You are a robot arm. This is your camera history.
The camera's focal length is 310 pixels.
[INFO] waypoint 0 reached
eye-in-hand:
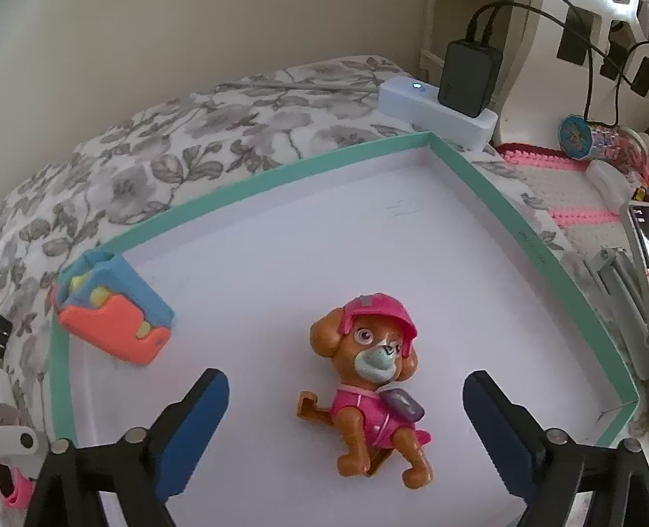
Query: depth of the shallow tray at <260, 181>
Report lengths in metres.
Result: 0.181 m
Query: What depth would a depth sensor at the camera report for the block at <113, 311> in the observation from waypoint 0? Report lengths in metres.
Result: 0.112 m
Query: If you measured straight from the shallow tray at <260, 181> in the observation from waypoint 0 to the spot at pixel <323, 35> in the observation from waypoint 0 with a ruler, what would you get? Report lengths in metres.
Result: 0.345 m
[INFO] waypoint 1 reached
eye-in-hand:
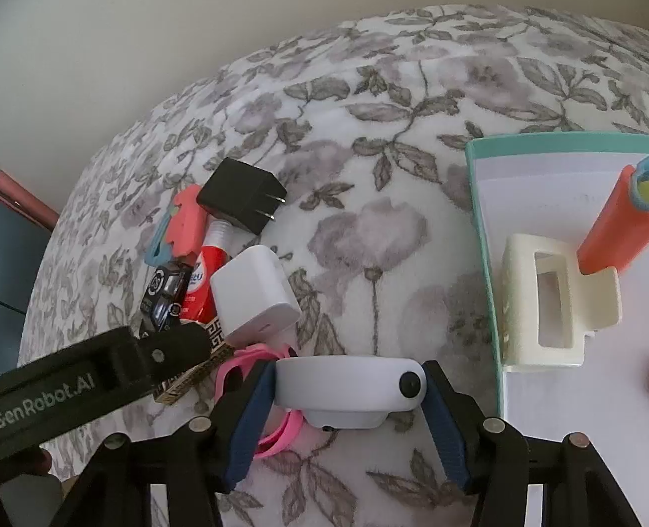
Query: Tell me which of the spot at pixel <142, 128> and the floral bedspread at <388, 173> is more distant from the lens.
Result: The spot at pixel <142, 128>
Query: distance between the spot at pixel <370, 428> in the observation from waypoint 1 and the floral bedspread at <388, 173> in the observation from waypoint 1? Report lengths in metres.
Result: 0.139 m
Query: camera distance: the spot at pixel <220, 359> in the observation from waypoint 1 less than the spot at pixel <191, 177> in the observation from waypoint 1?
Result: Yes
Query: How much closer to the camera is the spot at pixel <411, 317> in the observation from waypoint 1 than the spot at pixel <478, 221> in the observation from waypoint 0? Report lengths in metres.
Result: 0.046 m
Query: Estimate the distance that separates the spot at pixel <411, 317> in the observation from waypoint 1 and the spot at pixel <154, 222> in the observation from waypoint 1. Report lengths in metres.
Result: 0.257 m
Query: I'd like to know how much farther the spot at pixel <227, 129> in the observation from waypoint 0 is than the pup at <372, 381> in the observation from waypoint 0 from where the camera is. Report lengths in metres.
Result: 0.163 m
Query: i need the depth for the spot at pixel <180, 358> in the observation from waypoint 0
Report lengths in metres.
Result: 0.145 m
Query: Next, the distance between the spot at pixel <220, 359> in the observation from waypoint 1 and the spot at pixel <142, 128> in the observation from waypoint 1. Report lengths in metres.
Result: 0.508 m
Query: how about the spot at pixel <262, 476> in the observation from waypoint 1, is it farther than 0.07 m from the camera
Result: Yes
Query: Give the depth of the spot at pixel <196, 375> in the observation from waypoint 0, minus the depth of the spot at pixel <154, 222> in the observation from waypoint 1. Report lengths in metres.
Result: -0.131 m
